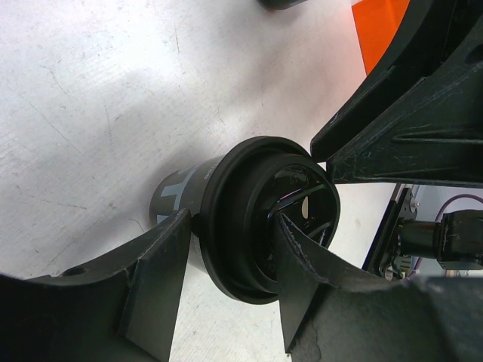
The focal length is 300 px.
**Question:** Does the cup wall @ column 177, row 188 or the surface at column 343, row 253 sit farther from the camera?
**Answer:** the surface at column 343, row 253

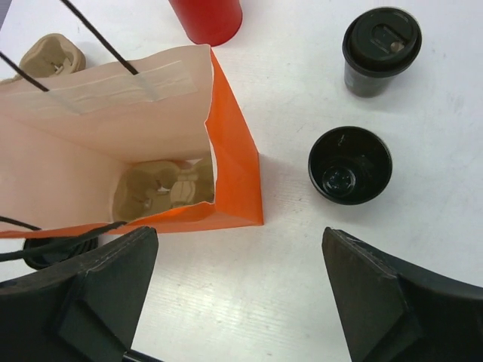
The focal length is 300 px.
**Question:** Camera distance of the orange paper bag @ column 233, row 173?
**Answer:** 256 mm

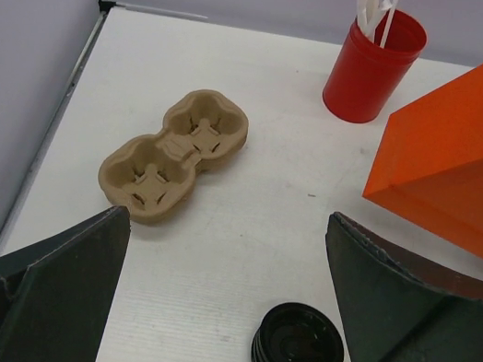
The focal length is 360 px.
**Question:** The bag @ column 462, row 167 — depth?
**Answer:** 281 mm

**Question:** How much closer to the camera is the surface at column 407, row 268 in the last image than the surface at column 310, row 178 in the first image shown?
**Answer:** 69 mm

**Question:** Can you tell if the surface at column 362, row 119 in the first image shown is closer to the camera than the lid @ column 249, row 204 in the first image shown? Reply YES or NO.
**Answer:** NO

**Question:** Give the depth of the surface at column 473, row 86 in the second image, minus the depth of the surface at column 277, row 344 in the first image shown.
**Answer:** 110 mm

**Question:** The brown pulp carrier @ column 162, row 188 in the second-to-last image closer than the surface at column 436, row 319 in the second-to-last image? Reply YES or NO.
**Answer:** NO

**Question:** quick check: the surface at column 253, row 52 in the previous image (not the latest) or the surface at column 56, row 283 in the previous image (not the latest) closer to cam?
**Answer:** the surface at column 56, row 283 in the previous image (not the latest)

